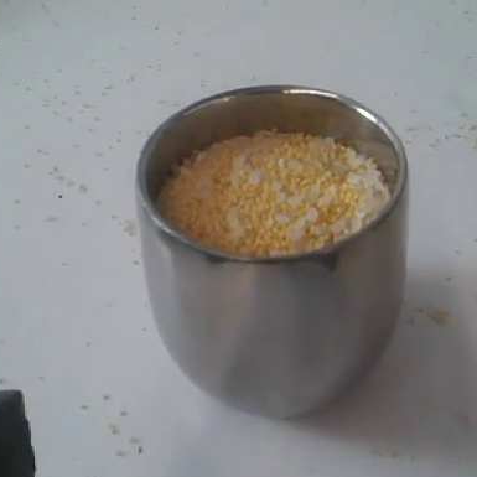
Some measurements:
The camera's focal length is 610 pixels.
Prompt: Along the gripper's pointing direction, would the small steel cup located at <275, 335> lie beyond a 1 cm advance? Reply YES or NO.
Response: YES

